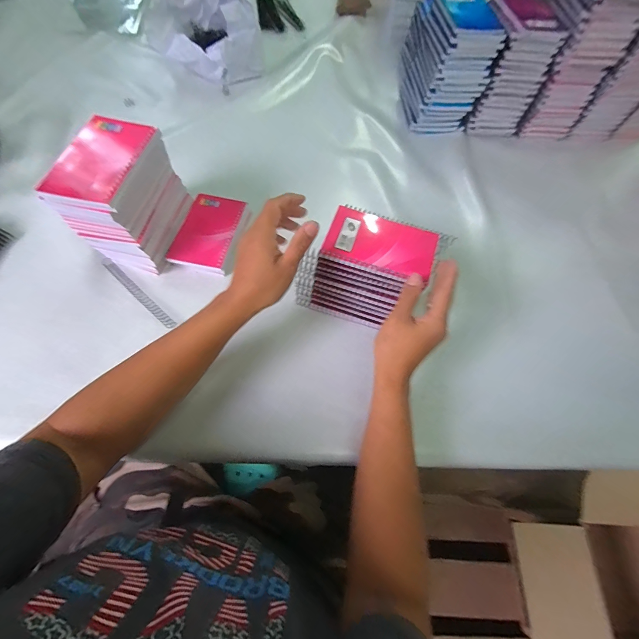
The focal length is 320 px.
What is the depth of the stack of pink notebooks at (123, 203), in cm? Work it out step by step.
Edges: (47, 172), (164, 266)
Physical size ≈ 20.1 cm
Apparent size = √((164 - 47)² + (266 - 172)²) = 150 px
Depth = focal length · physical size / apparent size = 320 · 20.1 / 150 = 42.9 cm
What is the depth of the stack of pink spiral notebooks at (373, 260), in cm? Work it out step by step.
Edges: (296, 302), (452, 238)
Physical size ≈ 22.3 cm
Apparent size = √((452 - 296)² + (302 - 238)²) = 169 px
Depth = focal length · physical size / apparent size = 320 · 22.3 / 169 = 42.2 cm
